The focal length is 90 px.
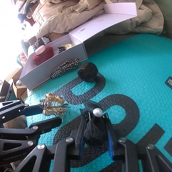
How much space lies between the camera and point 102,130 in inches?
3.70

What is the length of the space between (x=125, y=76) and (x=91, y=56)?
13.7cm

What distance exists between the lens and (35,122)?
7.38 inches

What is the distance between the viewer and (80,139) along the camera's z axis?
0.249 feet

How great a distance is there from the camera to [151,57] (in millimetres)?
220

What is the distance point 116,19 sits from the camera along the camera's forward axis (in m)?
0.257

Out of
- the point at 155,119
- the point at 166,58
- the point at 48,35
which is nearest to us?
the point at 155,119

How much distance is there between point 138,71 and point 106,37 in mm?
277

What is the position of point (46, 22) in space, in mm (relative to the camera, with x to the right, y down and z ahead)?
(-206, -325, 371)

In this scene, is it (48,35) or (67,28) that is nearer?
(67,28)

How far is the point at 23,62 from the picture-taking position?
1.201 m

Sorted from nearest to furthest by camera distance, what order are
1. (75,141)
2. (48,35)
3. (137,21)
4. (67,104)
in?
(75,141) < (67,104) < (137,21) < (48,35)

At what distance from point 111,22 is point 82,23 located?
0.657 feet

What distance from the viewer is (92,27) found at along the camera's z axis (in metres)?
0.300

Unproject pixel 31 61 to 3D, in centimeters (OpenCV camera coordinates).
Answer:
(-27.1, -13.1, 40.7)

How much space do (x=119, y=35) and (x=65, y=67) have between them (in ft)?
0.986

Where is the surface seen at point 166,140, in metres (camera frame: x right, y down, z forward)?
(0.127, 0.083, 0.087)

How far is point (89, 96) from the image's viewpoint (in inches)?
7.57

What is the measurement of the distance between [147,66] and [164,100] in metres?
0.101

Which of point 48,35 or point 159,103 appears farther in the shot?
point 48,35

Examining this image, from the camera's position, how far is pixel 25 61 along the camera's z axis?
1187 millimetres

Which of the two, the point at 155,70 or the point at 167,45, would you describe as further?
the point at 167,45

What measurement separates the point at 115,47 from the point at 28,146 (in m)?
0.343
